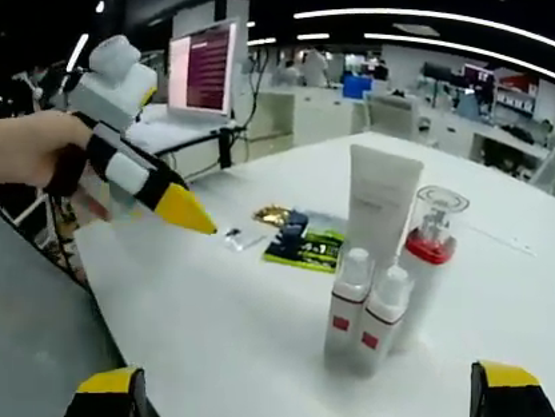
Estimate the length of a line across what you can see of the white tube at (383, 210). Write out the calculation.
Real size ≈ 4.9 cm
Opposite edges: (350, 201), (407, 217)
Apparent size = sqrt((407 - 350)^2 + (217 - 201)^2) = 59 px
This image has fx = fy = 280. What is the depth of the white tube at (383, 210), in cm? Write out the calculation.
Distance = focal length * real size / apparent size = 280 * 4.9 / 59 = 23.3 cm
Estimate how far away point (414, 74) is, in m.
4.532
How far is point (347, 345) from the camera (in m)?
0.251
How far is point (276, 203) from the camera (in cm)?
54.3
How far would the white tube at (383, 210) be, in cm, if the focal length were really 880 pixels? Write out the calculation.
Distance = focal length * real size / apparent size = 880 * 4.9 / 59 = 73.1 cm
